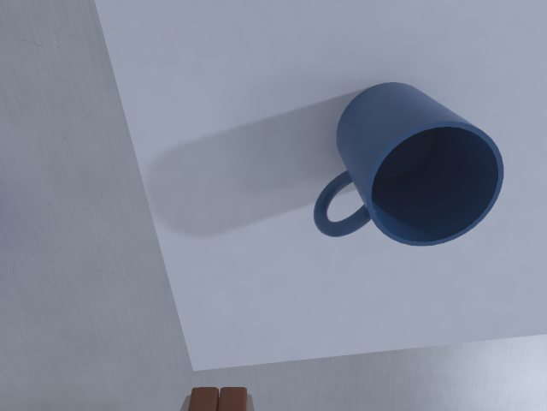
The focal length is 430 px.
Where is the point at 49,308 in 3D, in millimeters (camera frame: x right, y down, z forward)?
(-204, 94, 387)

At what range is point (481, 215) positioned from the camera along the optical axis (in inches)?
9.68

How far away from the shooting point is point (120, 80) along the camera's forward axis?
0.297 meters

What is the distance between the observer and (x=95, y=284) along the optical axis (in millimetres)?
377

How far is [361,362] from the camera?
1.427 ft

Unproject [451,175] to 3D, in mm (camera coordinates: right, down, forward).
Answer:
(120, -20, 286)

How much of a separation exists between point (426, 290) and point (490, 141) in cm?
20.5

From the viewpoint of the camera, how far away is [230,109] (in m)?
0.309

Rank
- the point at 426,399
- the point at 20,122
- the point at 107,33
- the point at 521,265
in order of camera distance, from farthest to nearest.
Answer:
the point at 426,399 → the point at 521,265 → the point at 20,122 → the point at 107,33

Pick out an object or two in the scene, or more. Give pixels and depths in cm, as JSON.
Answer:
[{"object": "mug", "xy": [417, 173], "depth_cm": 32.2}]

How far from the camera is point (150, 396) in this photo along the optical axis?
44.6 centimetres

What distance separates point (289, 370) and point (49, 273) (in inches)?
9.72

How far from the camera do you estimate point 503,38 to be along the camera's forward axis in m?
0.295

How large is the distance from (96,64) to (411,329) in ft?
1.176

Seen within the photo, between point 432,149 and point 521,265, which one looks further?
point 521,265

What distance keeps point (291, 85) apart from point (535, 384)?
42.1 cm

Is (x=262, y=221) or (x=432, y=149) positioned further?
(x=262, y=221)

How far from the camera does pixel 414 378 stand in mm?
449
